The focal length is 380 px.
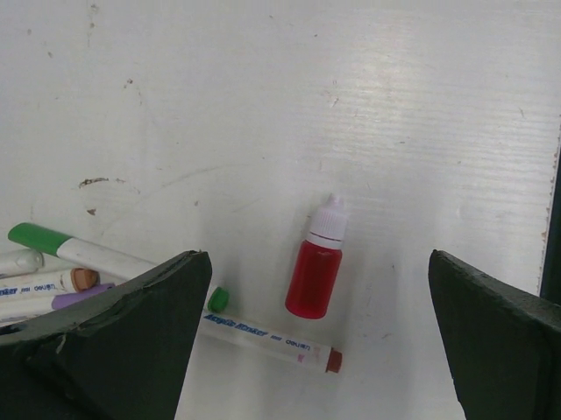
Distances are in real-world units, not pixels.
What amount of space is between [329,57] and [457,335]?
0.436 feet

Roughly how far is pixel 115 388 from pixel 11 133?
185 millimetres

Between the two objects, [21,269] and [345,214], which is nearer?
[345,214]

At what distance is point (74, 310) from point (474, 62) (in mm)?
178

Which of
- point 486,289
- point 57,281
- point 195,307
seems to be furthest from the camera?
point 57,281

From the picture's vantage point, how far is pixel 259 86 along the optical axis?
0.611ft

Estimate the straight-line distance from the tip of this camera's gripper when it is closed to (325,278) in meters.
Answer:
0.028

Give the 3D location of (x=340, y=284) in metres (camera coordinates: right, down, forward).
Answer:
(0.030, 0.037, 0.184)

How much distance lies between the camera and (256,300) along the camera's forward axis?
193 millimetres

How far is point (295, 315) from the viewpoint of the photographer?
176mm

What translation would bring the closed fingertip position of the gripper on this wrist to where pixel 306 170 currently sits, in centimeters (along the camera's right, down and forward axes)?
(-0.2, -3.9, 3.5)

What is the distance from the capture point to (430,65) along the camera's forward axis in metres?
0.168

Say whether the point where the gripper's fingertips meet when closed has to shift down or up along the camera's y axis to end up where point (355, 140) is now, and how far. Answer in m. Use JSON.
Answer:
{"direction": "up", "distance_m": 0.053}

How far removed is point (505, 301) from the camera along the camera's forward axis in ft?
0.285

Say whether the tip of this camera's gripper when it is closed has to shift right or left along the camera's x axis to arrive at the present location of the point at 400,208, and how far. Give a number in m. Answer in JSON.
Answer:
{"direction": "right", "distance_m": 0.042}

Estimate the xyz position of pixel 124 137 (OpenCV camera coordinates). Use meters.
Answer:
(-0.079, -0.037, 0.203)

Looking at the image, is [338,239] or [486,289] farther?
[338,239]

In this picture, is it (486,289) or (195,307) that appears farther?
(195,307)

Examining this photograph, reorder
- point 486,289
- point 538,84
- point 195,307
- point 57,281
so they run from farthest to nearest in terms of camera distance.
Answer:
point 57,281
point 538,84
point 195,307
point 486,289

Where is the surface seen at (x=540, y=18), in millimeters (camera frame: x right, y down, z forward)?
(116, -86, 157)

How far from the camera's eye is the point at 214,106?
0.629 ft

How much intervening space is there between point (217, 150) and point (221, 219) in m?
0.034

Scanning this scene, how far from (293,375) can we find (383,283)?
6.6 cm

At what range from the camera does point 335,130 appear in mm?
180

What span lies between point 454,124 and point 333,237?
76 millimetres

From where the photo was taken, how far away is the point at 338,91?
0.584 ft

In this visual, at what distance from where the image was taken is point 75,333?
0.075 meters
